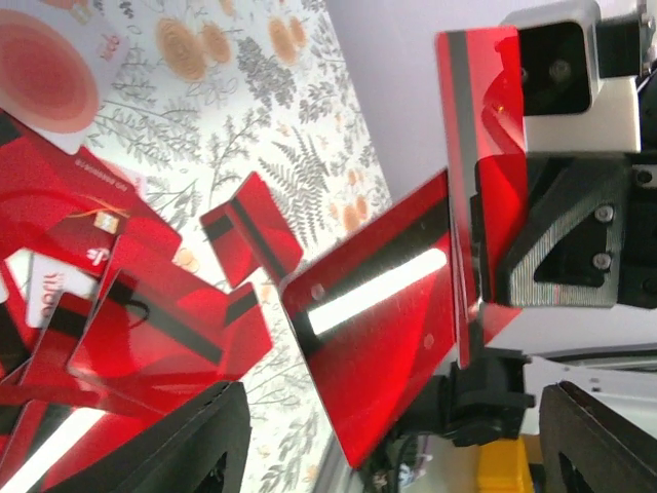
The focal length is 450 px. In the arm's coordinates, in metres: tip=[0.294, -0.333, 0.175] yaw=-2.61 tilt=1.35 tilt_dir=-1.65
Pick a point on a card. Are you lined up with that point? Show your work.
Card: at (39, 51)
Going straight down, the gripper lands at: (339, 409)
Error right in the image ≈ -0.030 m
Error up in the image ≈ 0.160 m
Image right, in the arm's axes = (cos(yaw), sin(yaw)) = (cos(-2.61), sin(-2.61)) = (-0.862, -0.507)
Image up, in the arm's axes = (-sin(yaw), cos(yaw)) = (0.507, -0.862)
Move = error right × image right + error up × image up = -0.030 × (-0.862, -0.507) + 0.160 × (0.507, -0.862) = (0.107, -0.123) m
Goal = tip + move = (0.294, -0.333) + (0.107, -0.123) = (0.401, -0.456) m
Distance to move = √(0.107² + (-0.123)²) = 0.163 m
Lined up (within 0.02 m)? 0.163 ≥ 0.02, so no
